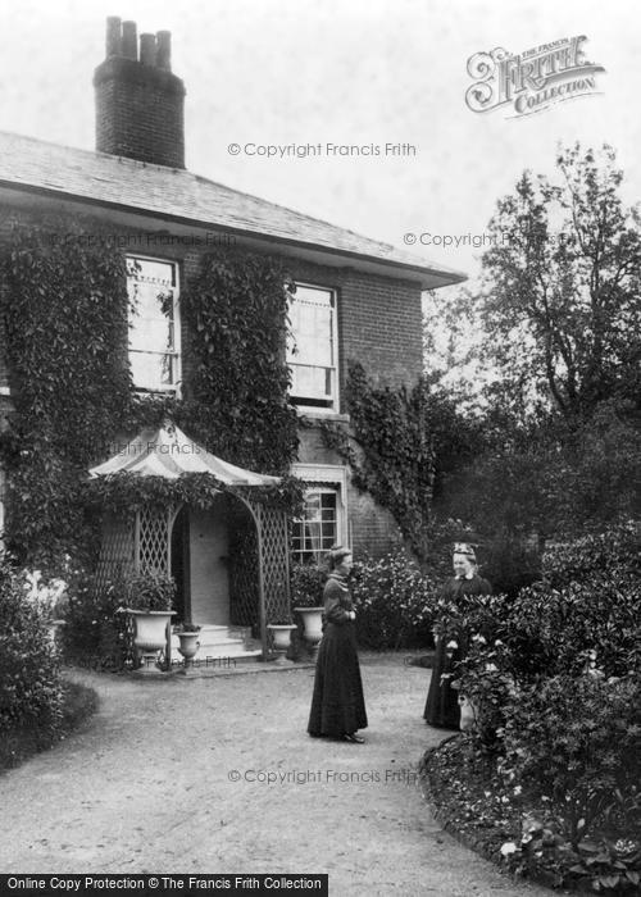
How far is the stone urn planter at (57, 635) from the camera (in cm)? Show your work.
Edge pixels: (59, 619), (53, 647)
Actual size ≈ 31.9 cm
Apparent size = sqrt((59 - 53)^2 + (647 - 619)^2) = 29 px
Focal length ≈ 1000 px
Distance = focal length * actual size / apparent size = 1000 * 31.9 / 29 = 1100.0 cm
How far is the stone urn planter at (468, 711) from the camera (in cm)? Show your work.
Edge pixels: (464, 696), (465, 731)
Actual size ≈ 28.1 cm
Apparent size = sqrt((465 - 464)^2 + (731 - 696)^2) = 35 px
Distance = focal length * actual size / apparent size = 1000 * 28.1 / 35 = 802.9 cm
